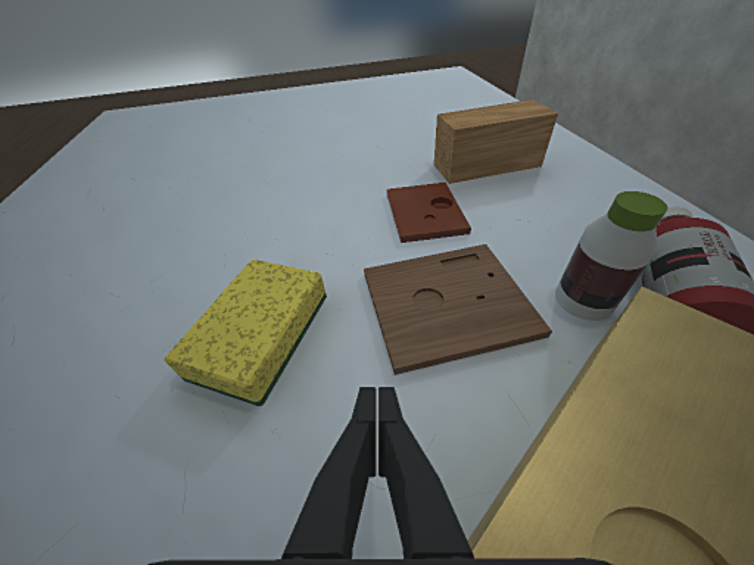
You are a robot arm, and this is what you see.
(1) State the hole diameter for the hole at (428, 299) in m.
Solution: ~0.03m.
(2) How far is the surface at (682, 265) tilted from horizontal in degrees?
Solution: ~41°.
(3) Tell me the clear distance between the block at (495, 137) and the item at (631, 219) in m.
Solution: ~0.21m.
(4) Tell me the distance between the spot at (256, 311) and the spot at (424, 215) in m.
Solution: ~0.22m.
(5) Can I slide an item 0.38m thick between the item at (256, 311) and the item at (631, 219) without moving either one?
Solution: No.
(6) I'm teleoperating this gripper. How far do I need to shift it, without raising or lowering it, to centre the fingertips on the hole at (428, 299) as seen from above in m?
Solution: ~0.13m.
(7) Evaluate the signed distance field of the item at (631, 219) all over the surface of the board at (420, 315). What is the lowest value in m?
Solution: ~0.03m.
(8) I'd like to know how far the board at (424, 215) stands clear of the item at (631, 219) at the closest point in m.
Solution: ~0.11m.
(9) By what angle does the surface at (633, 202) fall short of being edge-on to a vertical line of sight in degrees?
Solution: ~90°.
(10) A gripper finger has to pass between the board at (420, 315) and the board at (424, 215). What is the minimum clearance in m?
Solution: ~0.03m.
